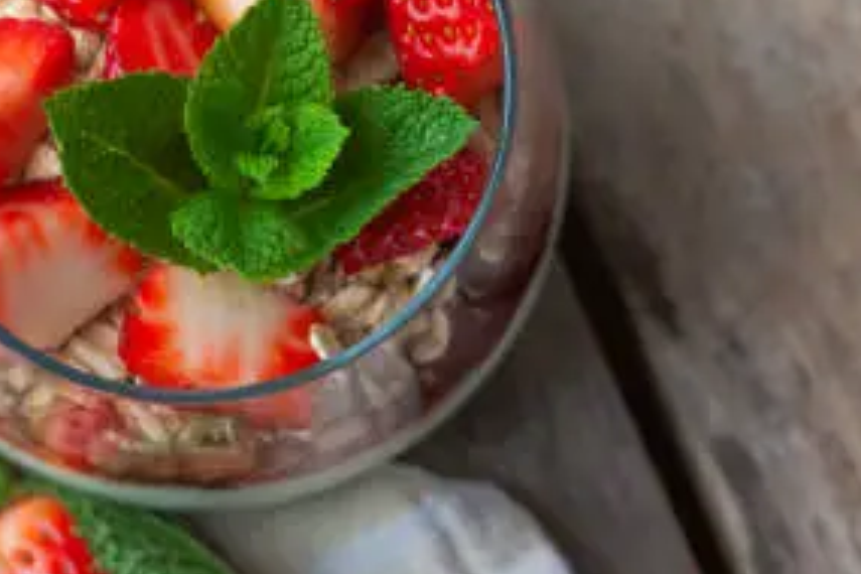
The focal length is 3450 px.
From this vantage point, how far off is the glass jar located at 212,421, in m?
0.426 m
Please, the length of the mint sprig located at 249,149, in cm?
4.9 cm
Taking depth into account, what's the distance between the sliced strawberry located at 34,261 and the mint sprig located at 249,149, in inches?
1.2 in
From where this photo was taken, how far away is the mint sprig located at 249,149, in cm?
41.0 cm
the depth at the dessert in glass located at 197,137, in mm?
411 mm
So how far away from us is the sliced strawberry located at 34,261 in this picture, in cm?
41.6 cm
